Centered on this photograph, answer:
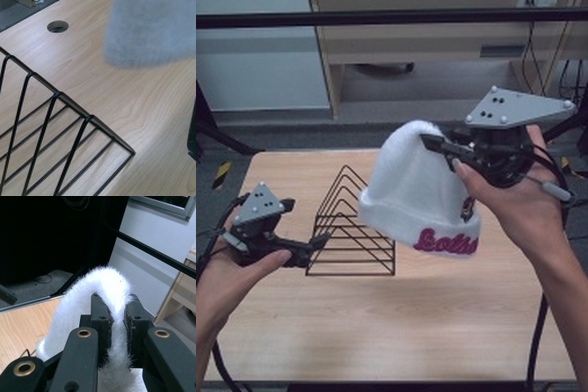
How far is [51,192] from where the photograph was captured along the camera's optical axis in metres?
0.305

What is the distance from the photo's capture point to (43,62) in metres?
0.461

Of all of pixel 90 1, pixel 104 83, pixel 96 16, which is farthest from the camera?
pixel 90 1

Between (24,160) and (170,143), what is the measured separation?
0.672 ft

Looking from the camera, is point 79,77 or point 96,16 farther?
point 96,16

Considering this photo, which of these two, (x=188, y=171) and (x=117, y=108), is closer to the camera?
(x=188, y=171)

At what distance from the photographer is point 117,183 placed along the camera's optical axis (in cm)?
32.0

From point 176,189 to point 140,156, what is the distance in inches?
2.25

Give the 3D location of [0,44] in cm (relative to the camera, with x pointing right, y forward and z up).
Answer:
(-20.8, 49.3, 11.5)

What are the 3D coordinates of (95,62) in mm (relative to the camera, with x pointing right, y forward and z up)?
(-7, 467, 67)

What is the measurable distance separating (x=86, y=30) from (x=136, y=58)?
14.91 inches

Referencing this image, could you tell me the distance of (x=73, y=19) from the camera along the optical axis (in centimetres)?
56.2

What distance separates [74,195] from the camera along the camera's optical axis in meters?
0.305

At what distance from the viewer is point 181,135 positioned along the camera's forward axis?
373mm

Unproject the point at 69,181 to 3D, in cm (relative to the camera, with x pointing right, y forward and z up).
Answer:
(-3.8, 31.5, -10.8)

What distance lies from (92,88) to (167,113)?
0.123 meters

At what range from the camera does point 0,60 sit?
0.460 m

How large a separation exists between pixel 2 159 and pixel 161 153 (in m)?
0.219

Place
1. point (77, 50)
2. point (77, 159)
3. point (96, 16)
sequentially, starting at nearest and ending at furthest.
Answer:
1. point (77, 159)
2. point (77, 50)
3. point (96, 16)

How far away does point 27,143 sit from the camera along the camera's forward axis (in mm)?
346

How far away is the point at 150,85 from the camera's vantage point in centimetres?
43.5

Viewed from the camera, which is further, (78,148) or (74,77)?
(74,77)

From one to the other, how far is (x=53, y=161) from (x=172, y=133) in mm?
175
